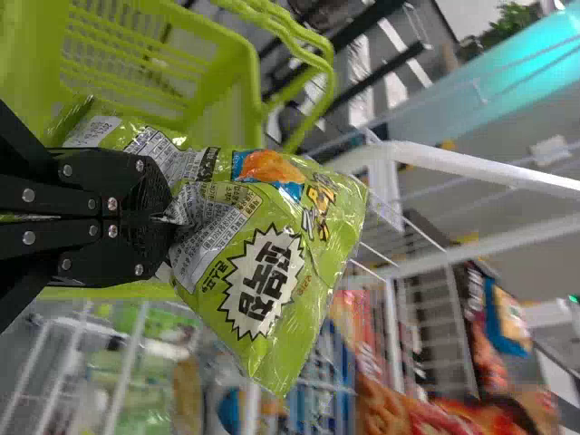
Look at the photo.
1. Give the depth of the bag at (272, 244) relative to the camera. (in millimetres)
165 millimetres
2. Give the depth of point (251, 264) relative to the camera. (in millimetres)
163 millimetres
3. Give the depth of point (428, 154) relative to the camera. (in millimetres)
332 millimetres
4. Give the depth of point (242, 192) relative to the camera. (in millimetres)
172 millimetres
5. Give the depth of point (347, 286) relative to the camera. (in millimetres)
511 millimetres
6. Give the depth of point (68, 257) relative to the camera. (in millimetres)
115 millimetres
